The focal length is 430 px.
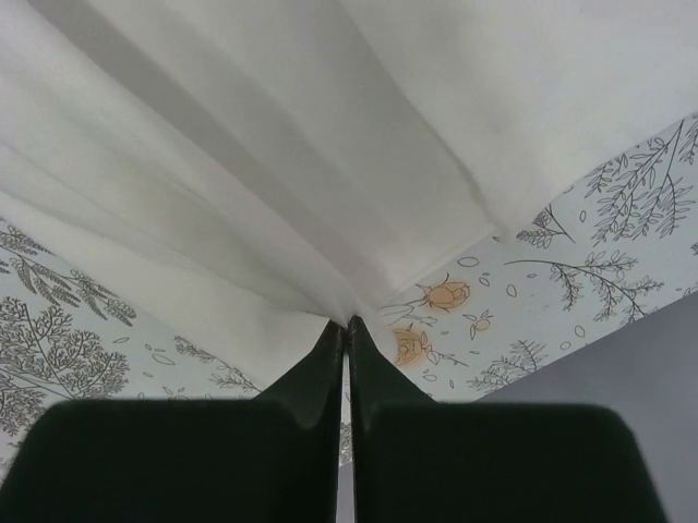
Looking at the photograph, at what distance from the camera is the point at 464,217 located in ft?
0.556

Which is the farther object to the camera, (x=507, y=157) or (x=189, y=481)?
(x=507, y=157)

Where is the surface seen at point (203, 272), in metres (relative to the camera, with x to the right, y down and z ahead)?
(-0.058, 0.003, 0.169)

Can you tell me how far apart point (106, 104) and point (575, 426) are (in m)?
0.145

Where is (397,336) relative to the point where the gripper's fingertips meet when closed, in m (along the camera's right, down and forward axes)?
(0.025, 0.015, 0.061)

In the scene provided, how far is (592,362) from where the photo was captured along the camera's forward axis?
24.7cm

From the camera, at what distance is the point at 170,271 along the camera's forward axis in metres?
0.168

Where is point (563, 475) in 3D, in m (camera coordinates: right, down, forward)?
(0.015, 0.015, 0.030)

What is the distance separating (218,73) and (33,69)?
5.1cm

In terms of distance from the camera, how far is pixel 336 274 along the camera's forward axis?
0.565 ft

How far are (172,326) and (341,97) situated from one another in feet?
0.395

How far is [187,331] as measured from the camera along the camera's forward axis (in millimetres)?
189

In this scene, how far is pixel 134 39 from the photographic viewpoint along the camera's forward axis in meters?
0.120

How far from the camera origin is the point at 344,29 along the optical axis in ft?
0.412

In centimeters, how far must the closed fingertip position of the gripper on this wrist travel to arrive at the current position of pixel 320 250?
3.3

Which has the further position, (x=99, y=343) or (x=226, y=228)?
(x=99, y=343)

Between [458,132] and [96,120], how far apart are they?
0.384ft

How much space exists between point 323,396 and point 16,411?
0.714 feet

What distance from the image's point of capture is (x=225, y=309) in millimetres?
182

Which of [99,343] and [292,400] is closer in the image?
[292,400]

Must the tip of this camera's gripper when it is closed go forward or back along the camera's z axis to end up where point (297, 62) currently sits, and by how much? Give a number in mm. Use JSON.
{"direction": "back", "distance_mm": 20}

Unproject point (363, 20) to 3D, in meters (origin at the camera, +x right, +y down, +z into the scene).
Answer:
(0.004, -0.072, 0.125)

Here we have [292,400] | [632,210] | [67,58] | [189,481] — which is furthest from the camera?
[632,210]

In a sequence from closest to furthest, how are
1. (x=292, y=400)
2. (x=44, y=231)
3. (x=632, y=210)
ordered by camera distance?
(x=292, y=400) → (x=44, y=231) → (x=632, y=210)

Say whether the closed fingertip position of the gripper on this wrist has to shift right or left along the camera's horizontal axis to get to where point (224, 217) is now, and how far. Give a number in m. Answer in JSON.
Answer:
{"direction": "left", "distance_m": 0.044}

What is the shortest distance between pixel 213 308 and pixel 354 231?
69 millimetres

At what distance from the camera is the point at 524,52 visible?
13.4cm
